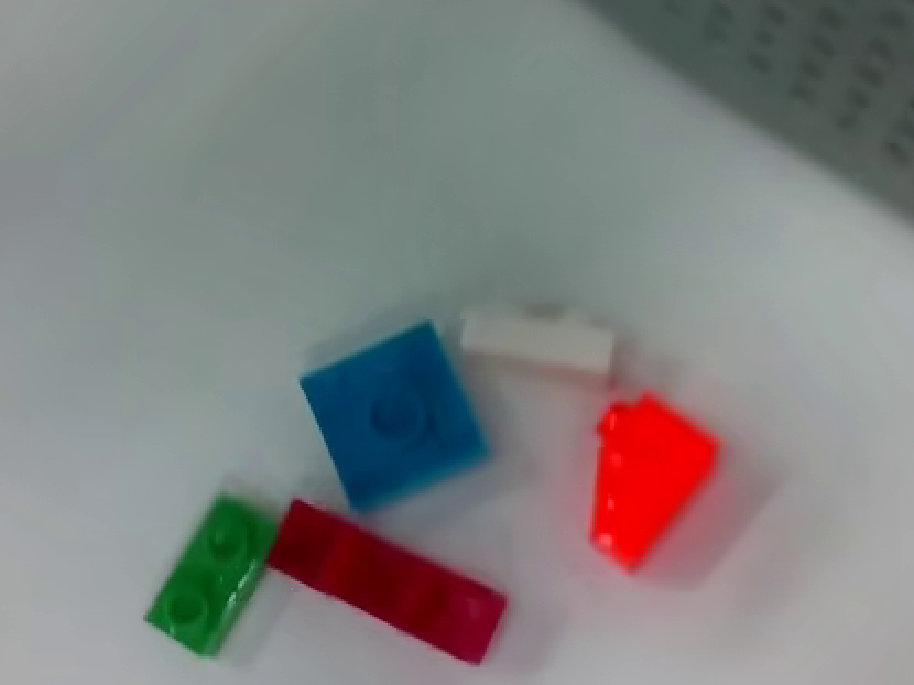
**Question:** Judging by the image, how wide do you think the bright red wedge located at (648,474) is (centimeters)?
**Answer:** 2.1 cm

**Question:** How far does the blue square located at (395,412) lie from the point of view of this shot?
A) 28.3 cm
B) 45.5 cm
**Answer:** A

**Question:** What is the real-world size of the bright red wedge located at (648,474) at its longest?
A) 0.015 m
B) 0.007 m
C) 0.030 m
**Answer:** C

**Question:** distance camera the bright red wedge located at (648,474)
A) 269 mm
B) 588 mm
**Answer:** A

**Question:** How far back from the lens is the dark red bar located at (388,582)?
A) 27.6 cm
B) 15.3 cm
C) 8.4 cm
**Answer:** A

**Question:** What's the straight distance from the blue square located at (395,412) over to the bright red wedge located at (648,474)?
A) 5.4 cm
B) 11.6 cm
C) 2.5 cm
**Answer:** A

